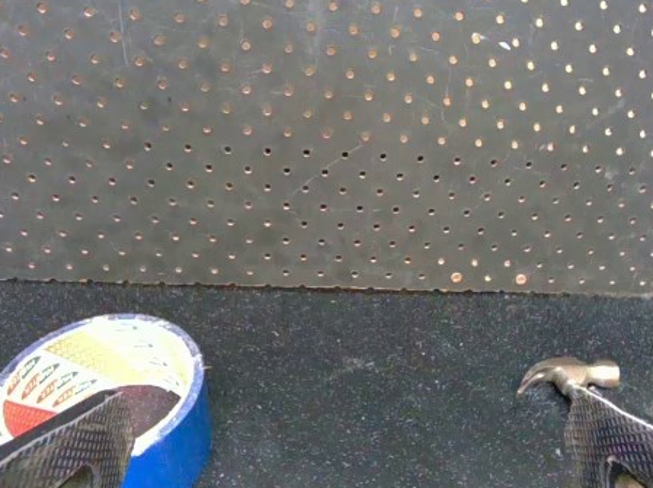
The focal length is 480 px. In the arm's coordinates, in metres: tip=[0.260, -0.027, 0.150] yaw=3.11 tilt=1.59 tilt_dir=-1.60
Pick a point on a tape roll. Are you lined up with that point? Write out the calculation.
Tape roll: at (128, 353)
Spot straight below the gripper: below the picture
Offset right in the picture ≈ -0.118 m
Offset up in the picture ≈ 0.103 m
Picture right, in the arm's axes = (cos(yaw), sin(yaw)) = (cos(3.11), sin(3.11)) = (-1.000, 0.032)
Picture up, in the arm's axes = (-sin(yaw), cos(yaw)) = (-0.032, -1.000)
Move = offset right × picture right + offset up × picture up = -0.118 × (-1.000, 0.032) + 0.103 × (-0.032, -1.000) = (0.115, -0.107) m
Goal = tip + move = (0.260, -0.027) + (0.115, -0.107) = (0.375, -0.134) m
Length of the move = √(0.115² + (-0.107)²) = 0.157 m
Lined up (within 0.02 m)? 0.157 ≥ 0.02, so no
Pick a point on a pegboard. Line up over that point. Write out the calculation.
Pegboard: at (390, 137)
Spot straight below the gripper: below the picture
Offset right in the picture ≈ 0.010 m
Offset up in the picture ≈ 0.231 m
Picture right, in the arm's axes = (cos(yaw), sin(yaw)) = (cos(3.11), sin(3.11)) = (-1.000, 0.032)
Picture up, in the arm's axes = (-sin(yaw), cos(yaw)) = (-0.032, -1.000)
Move = offset right × picture right + offset up × picture up = 0.010 × (-1.000, 0.032) + 0.231 × (-0.032, -1.000) = (-0.017, -0.231) m
Goal = tip + move = (0.260, -0.027) + (-0.017, -0.231) = (0.243, -0.258) m
Length of the move = √((-0.017)² + (-0.231)²) = 0.232 m
Already lined up (within 0.02 m)? 0.232 ≥ 0.02, so no
